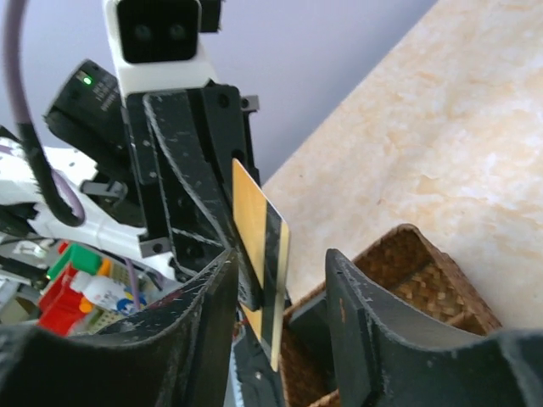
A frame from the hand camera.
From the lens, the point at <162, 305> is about nine centimetres away.
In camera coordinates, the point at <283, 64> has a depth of seventy-one centimetres.
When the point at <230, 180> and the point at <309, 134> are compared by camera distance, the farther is the point at <309, 134>.
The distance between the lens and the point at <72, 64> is sixty-five centimetres.
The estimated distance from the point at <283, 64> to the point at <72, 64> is thirty-seven centimetres.
